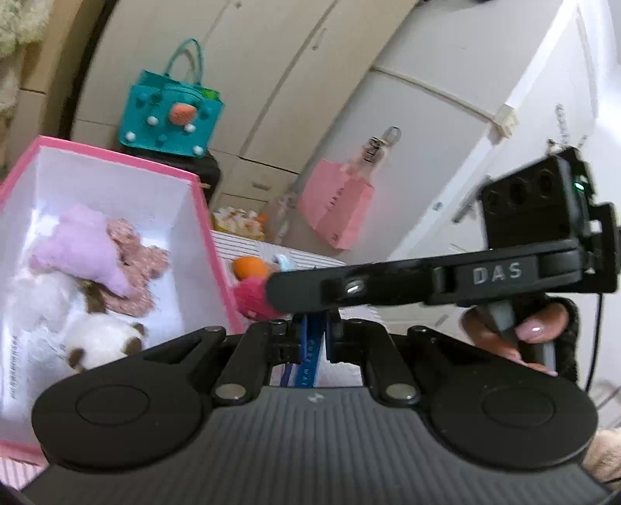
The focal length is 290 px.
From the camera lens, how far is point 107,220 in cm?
26.9

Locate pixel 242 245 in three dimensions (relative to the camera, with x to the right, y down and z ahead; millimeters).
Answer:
(-114, 9, 458)

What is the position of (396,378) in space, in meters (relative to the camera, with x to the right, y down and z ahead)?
(0.021, 0.035, 0.065)

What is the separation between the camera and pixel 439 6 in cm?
90.1

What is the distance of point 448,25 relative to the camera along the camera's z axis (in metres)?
0.868

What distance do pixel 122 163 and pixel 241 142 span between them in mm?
910

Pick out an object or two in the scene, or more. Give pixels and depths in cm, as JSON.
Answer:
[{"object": "speckled pink plush", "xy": [136, 264], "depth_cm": 25.8}, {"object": "orange toy", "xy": [248, 268], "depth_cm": 37.7}, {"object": "lilac plush", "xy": [84, 249], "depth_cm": 19.5}, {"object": "pink box", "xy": [206, 233], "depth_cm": 25.6}]

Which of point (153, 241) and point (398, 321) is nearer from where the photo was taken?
point (153, 241)

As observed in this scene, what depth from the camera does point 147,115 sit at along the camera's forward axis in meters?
0.664

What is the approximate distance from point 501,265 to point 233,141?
1.144m

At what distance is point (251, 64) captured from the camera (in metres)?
0.888

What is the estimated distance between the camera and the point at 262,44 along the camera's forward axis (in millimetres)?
849

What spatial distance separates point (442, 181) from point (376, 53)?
0.701 metres

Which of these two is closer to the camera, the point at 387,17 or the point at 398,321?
the point at 387,17

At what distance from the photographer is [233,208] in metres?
1.328

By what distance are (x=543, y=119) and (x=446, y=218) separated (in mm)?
653

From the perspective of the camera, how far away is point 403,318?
1388 mm
